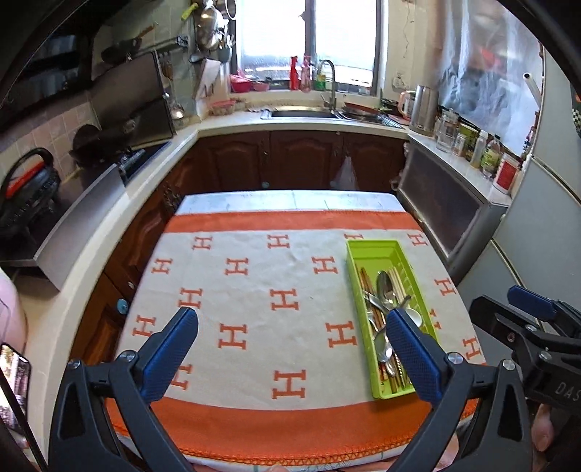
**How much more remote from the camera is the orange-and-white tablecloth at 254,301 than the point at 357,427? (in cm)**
roughly 15.6 centimetres

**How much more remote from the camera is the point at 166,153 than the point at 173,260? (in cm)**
roughly 24.5 centimetres

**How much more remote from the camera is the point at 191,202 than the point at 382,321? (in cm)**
roughly 26.9 centimetres

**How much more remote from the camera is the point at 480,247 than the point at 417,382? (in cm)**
roughly 53.0 centimetres

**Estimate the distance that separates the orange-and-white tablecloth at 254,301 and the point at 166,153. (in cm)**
roughly 66.8 centimetres

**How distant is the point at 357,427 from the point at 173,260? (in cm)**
roughly 46.5 centimetres

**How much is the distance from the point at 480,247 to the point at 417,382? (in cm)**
roughly 84.2 centimetres

